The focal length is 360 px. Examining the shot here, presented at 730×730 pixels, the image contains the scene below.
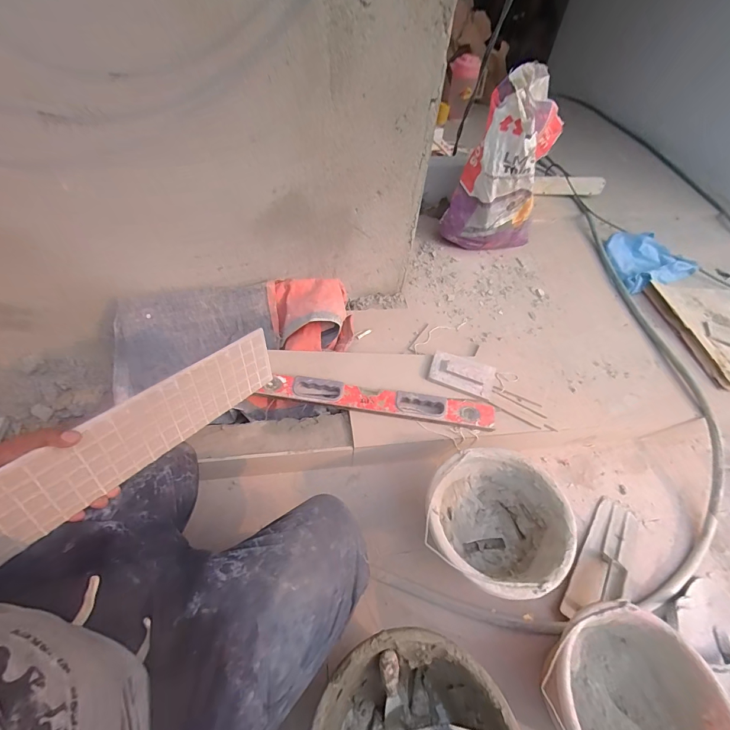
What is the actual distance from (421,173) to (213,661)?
2.973ft

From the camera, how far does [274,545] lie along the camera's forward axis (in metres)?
0.479

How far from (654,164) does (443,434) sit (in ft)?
6.113

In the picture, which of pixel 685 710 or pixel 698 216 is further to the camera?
pixel 698 216

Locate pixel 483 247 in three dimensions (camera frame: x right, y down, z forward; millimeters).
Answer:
(391, -389, 1204)

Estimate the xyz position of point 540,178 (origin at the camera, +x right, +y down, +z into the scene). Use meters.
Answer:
(0.695, -0.737, 1.441)

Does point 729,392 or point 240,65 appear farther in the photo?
point 729,392

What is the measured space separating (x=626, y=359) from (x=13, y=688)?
1190 millimetres

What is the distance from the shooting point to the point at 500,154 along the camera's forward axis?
929mm

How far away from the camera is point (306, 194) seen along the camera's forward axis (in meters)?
0.817

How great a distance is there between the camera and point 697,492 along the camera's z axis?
830mm

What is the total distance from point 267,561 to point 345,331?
58.8 cm

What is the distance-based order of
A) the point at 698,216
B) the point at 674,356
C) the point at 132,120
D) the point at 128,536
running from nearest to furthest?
the point at 128,536 → the point at 132,120 → the point at 674,356 → the point at 698,216

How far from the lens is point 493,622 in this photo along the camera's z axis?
26.83 inches

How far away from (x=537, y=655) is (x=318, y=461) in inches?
20.99

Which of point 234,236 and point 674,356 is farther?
point 674,356

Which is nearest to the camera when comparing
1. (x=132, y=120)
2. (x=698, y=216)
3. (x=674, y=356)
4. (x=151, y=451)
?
(x=151, y=451)

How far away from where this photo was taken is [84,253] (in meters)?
0.903

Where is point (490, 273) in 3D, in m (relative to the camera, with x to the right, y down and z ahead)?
(0.403, -0.293, 1.167)

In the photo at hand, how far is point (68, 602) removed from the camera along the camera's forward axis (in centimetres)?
40.5

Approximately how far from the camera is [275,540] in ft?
1.595

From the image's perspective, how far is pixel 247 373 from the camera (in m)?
0.675

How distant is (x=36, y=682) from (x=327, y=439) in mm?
563
